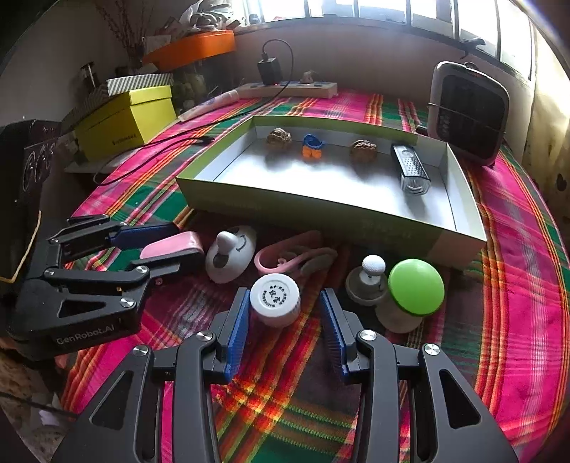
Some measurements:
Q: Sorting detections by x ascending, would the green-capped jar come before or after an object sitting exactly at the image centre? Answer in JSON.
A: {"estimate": "after"}
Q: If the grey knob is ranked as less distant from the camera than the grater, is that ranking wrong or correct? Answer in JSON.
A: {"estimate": "correct"}
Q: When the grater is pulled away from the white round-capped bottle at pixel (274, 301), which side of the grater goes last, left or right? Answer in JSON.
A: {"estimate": "left"}
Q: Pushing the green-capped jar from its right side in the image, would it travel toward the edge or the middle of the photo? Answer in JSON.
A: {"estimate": "the middle"}
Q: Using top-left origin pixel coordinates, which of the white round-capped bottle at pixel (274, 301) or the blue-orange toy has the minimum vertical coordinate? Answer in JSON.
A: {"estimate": "the blue-orange toy"}
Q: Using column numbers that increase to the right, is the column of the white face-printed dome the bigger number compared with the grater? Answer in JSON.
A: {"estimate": "no"}
